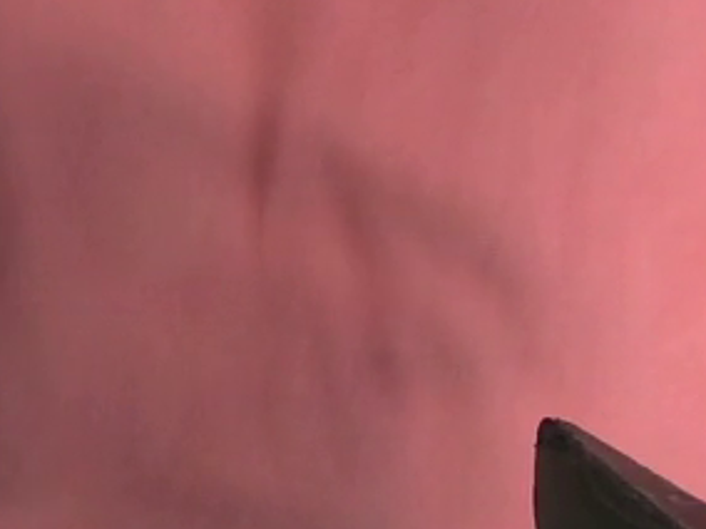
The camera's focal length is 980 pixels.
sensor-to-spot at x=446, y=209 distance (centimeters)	23.5
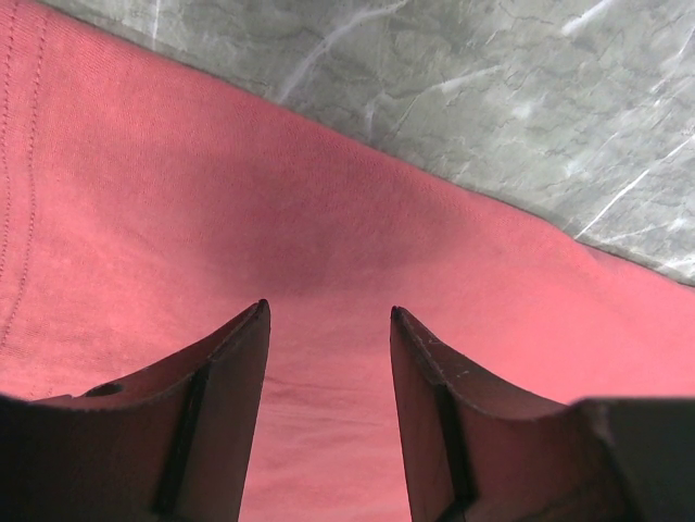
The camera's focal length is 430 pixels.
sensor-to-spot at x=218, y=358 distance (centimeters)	9.4
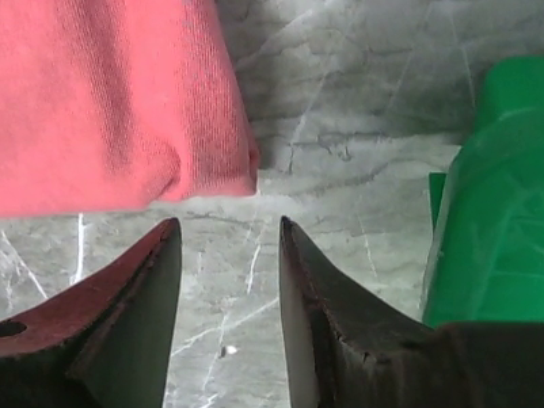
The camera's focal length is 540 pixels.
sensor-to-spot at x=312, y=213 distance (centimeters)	19.8
